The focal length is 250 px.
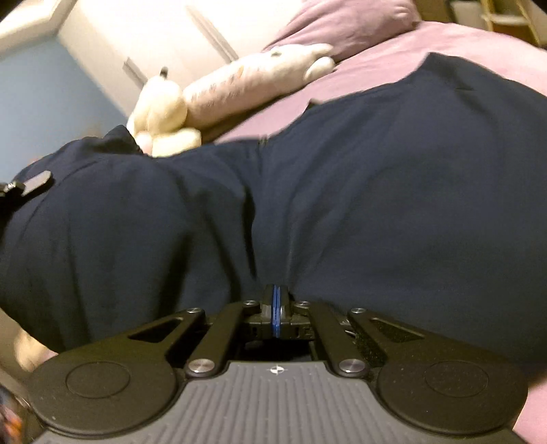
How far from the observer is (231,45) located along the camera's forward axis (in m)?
1.635

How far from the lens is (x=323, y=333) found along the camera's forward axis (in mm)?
74

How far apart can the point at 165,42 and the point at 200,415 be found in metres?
2.431

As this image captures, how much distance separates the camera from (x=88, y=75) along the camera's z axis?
5.491ft

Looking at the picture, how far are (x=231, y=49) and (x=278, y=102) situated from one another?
159.9cm

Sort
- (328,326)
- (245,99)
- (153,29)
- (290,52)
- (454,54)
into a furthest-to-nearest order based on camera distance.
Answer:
1. (153,29)
2. (245,99)
3. (290,52)
4. (454,54)
5. (328,326)

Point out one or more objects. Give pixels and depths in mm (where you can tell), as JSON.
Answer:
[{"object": "long plush toy", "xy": [245, 85], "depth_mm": 593}, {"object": "dark navy garment", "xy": [341, 205]}]

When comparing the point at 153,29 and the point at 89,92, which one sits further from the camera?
the point at 89,92

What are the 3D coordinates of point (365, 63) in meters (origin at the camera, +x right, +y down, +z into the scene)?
(0.206, -0.392, 0.473)

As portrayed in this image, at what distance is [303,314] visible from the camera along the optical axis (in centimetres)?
9.9

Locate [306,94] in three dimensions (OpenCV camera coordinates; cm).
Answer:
(6.8, -32.0, 53.0)

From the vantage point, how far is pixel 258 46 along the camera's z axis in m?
1.636

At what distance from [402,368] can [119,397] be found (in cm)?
6.7

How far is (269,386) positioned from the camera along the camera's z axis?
0.050 meters

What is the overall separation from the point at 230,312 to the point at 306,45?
770 mm

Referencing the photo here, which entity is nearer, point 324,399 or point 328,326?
point 324,399

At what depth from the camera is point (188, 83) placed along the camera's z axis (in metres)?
1.884

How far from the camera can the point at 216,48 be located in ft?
5.400
